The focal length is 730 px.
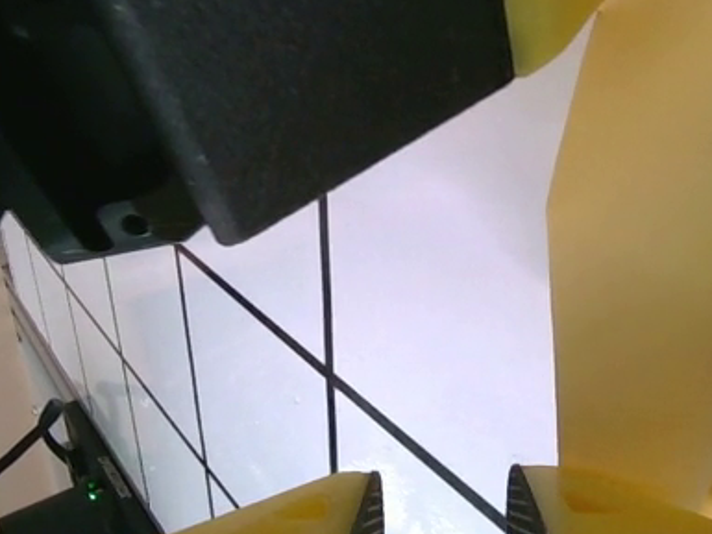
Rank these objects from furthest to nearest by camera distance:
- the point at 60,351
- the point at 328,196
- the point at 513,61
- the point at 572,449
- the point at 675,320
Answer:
the point at 60,351 → the point at 328,196 → the point at 572,449 → the point at 675,320 → the point at 513,61

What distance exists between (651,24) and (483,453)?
8.8 cm

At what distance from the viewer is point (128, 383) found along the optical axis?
1.266 ft

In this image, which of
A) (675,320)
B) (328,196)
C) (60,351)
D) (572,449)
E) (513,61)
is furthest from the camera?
(60,351)

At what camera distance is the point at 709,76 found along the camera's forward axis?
0.081 m

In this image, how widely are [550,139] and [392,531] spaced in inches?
4.61

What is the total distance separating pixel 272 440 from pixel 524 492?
0.530 feet

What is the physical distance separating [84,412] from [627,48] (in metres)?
0.506

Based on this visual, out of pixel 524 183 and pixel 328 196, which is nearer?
pixel 524 183

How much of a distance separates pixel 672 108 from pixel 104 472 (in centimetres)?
46.1

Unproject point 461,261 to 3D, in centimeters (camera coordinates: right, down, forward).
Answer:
(1.9, -0.1, 13.1)

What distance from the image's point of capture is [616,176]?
0.097 meters

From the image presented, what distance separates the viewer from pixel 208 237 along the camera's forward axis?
23.6 centimetres

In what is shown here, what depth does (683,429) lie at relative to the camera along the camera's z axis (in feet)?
0.324

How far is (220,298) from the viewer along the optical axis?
241 mm

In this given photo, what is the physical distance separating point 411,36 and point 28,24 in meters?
0.033

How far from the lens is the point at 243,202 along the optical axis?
7.1 cm

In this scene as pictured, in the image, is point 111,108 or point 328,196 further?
point 328,196

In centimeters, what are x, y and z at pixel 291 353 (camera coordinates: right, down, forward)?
(-1.7, 2.4, 20.6)

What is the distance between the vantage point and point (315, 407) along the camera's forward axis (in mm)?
201

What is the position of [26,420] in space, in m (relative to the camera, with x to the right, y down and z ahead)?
(-0.326, 0.152, 0.767)

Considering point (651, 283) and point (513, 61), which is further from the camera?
point (651, 283)

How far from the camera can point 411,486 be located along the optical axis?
169 mm
